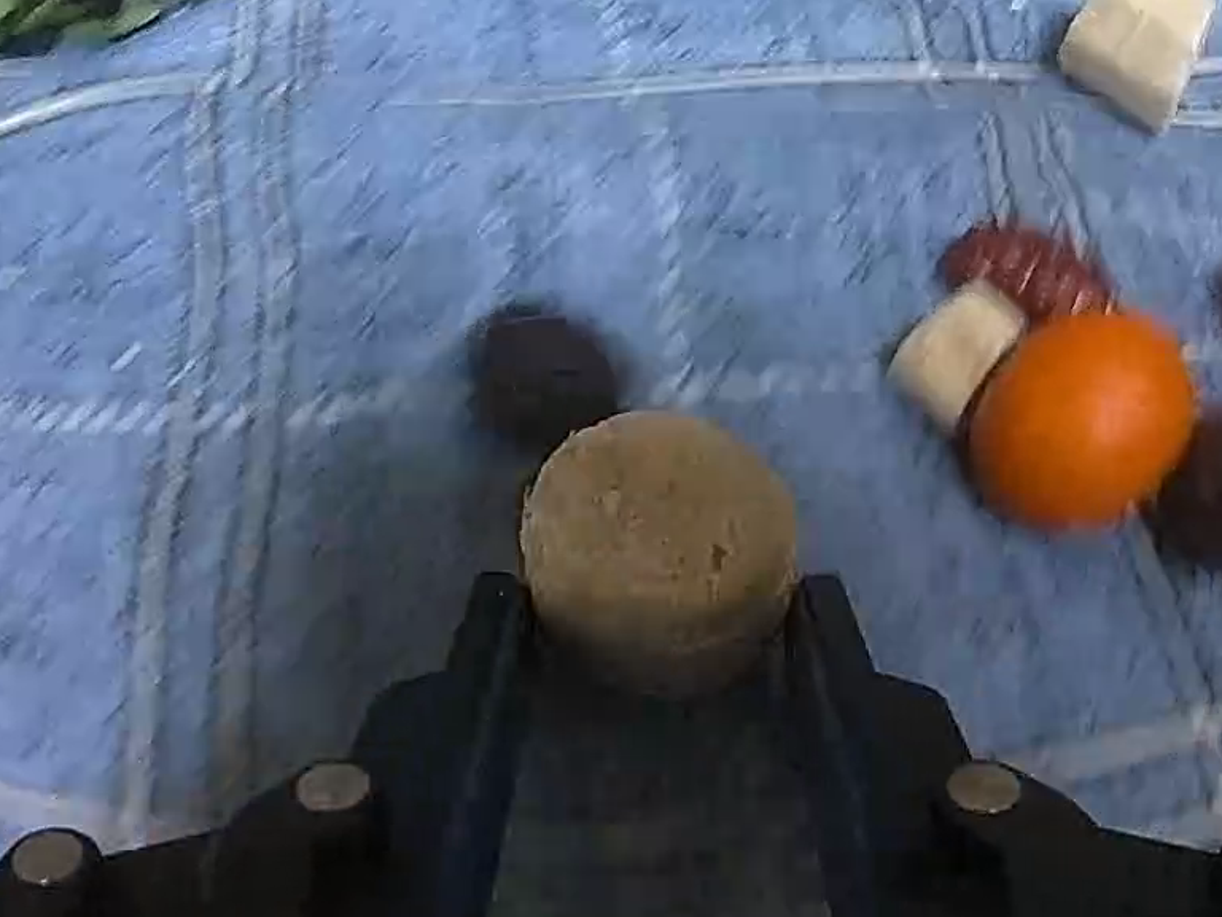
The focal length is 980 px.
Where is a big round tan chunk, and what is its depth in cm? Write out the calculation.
Position in the image: (662, 538)
Edges: (520, 514), (793, 590)
Apparent size = sqrt((793 - 520)**2 + (590 - 514)**2) = 283 px
Real size ~ 3.2 cm
Distance = focal length * real size / apparent size = 980 * 3.2 / 283 = 11.1 cm
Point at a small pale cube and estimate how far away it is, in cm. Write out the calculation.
Position in the image: (957, 355)
Edges: (917, 404), (993, 289)
Apparent size = sqrt((993 - 917)**2 + (404 - 289)**2) = 138 px
Real size ~ 2.2 cm
Distance = focal length * real size / apparent size = 980 * 2.2 / 138 = 15.6 cm
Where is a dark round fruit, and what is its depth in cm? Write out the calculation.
Position in the image: (543, 371)
Edges: (469, 383), (624, 371)
Apparent size = sqrt((624 - 469)**2 + (383 - 371)**2) = 155 px
Real size ~ 2.3 cm
Distance = focal length * real size / apparent size = 980 * 2.3 / 155 = 14.5 cm
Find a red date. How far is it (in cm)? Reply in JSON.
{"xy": [1028, 268], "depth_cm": 16.2}
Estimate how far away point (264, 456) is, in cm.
14.6
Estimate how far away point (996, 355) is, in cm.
14.3
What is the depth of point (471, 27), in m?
0.212
